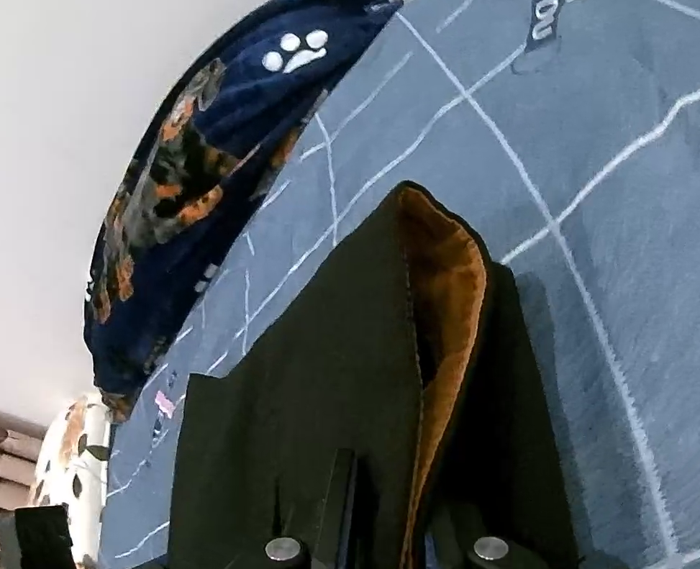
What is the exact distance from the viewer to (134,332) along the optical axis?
573 mm

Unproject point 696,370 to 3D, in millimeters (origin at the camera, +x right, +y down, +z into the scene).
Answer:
(94, 20, 92)

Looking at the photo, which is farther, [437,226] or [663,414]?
[437,226]

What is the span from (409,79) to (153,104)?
40.5 centimetres

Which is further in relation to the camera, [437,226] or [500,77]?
[500,77]

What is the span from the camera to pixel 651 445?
0.308 feet

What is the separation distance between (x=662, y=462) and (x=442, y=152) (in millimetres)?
190

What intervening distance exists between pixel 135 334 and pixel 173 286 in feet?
0.405

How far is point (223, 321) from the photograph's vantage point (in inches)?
16.56

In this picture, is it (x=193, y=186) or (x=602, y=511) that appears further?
(x=193, y=186)

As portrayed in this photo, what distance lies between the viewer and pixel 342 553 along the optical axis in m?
0.072

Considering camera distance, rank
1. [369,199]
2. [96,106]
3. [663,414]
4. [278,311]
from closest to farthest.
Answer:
[663,414], [369,199], [278,311], [96,106]

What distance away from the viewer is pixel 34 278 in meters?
0.721

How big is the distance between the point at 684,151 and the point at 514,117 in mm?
93

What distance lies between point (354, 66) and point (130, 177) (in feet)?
1.188

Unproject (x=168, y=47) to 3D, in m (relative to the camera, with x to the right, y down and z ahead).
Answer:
(-0.239, -0.317, 0.486)

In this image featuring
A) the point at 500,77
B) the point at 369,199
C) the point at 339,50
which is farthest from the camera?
the point at 339,50

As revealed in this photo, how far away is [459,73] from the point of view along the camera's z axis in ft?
0.833

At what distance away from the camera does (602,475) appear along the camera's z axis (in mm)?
102

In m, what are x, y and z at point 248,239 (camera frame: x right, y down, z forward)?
(-0.103, -0.047, 0.440)

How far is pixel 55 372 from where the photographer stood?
0.927 m

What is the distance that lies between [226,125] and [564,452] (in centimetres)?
42.6

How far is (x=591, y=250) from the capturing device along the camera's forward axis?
0.136 metres
